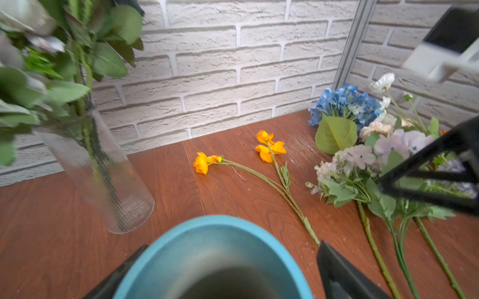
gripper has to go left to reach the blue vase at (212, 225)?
Yep.
